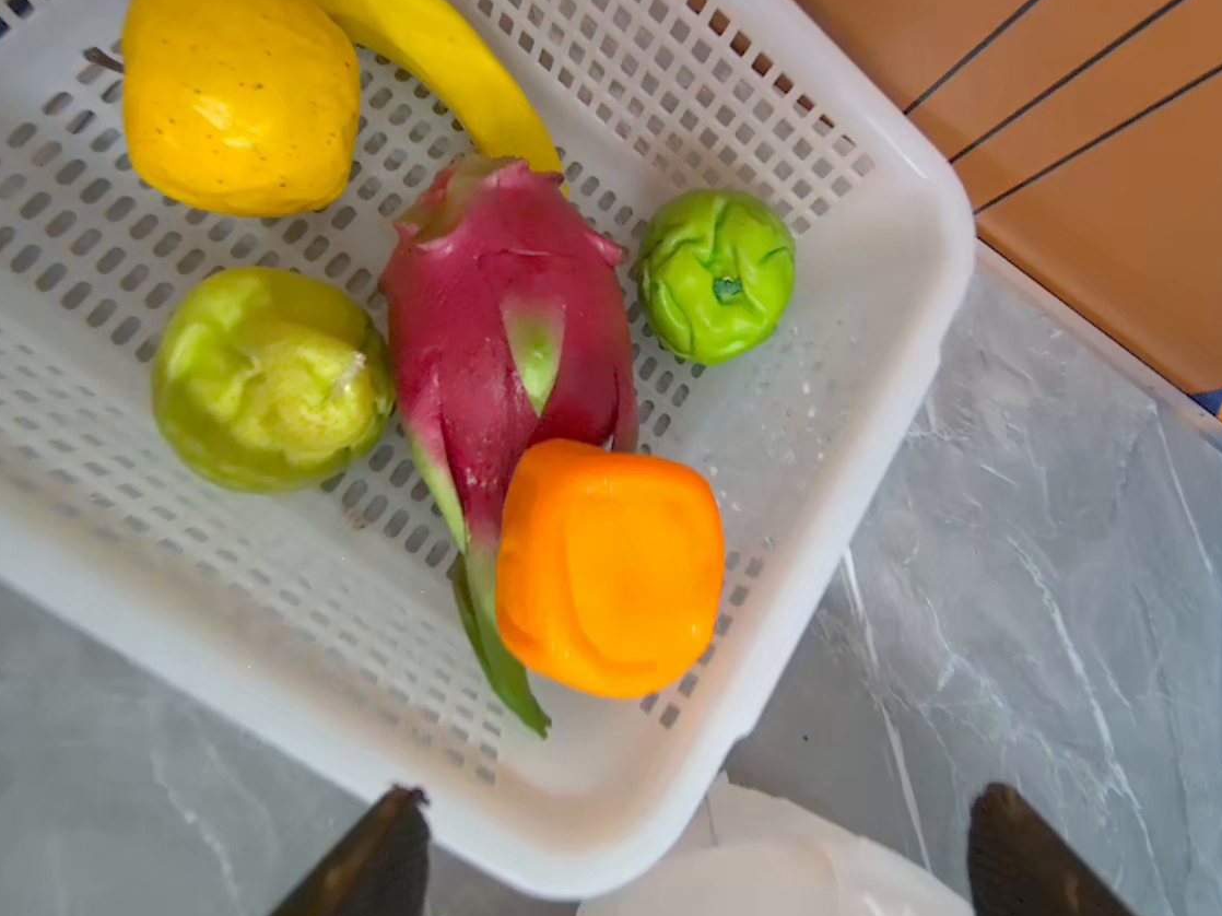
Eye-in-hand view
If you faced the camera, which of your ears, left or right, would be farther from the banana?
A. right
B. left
B
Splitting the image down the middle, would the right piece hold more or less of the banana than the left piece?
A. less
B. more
A
